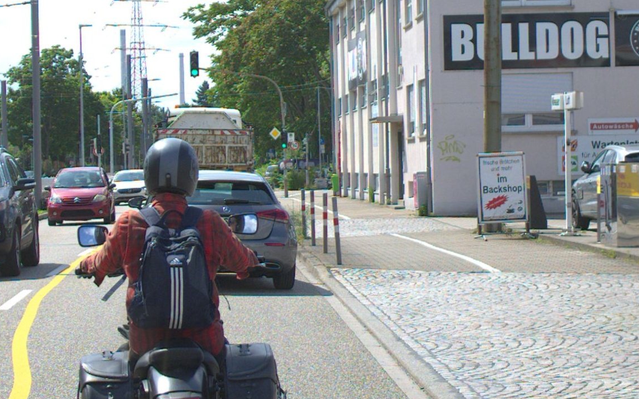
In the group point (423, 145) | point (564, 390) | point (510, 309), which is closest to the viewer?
point (564, 390)

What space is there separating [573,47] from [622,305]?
31.1m

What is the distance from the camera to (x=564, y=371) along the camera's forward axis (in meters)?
13.7

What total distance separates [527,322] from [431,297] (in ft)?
11.7

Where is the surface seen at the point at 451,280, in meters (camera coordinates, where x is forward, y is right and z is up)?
(23.66, 1.62, -0.99)

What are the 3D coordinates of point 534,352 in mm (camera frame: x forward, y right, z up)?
(14873, 1654, -1174)

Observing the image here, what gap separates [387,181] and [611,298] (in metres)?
48.1

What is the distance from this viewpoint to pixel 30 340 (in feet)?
53.4

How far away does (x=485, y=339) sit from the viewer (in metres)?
16.2

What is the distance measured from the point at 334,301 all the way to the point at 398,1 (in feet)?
142

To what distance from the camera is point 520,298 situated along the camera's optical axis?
67.5 ft

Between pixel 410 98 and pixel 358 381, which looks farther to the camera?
pixel 410 98

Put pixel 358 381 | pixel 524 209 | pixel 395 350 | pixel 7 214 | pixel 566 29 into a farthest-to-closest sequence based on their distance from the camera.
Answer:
pixel 566 29, pixel 524 209, pixel 7 214, pixel 395 350, pixel 358 381

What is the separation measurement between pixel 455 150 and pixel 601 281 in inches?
1069

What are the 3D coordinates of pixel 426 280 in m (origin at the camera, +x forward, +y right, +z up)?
(23.83, 1.32, -0.99)

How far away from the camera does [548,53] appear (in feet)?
162

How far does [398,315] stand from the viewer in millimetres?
18863

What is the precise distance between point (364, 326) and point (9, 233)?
28.6ft

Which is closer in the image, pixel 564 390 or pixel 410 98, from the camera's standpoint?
pixel 564 390

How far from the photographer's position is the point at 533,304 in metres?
19.7

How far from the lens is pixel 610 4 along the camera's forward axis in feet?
162

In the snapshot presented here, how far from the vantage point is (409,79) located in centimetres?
5922

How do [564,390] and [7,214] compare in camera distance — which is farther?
[7,214]
